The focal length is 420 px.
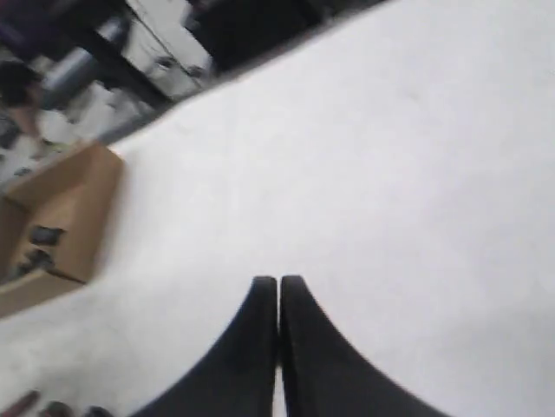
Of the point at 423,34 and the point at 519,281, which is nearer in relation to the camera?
the point at 519,281

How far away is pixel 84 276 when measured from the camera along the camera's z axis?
0.372 meters

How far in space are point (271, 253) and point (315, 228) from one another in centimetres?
3.4

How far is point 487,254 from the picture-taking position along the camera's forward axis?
0.697 feet

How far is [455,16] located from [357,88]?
8.7 cm

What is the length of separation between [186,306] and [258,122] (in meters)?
0.169

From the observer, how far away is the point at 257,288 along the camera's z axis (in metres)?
0.105

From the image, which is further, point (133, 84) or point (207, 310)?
point (133, 84)

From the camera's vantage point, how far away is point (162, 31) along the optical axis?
2.077m

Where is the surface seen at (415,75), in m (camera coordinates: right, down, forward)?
(0.099, -0.082, 0.308)

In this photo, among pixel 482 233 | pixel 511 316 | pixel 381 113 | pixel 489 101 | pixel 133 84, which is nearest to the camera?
pixel 511 316

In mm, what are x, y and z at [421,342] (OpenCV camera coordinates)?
(69, 74, 206)

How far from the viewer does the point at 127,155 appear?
474 millimetres

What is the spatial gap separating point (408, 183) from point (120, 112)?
2.092 meters

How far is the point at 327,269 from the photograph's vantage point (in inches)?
10.10

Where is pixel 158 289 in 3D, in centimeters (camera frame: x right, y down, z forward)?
(-9.2, 7.7, 32.6)

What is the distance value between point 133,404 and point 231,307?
0.287ft

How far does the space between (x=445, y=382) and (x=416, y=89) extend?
7.53 inches

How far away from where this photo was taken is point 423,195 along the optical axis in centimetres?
25.0

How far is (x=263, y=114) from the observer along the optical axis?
0.382 m

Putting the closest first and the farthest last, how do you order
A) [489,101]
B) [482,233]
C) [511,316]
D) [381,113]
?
[511,316] → [482,233] → [489,101] → [381,113]

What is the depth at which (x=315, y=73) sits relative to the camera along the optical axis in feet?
1.228

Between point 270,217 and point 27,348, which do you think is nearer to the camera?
point 270,217
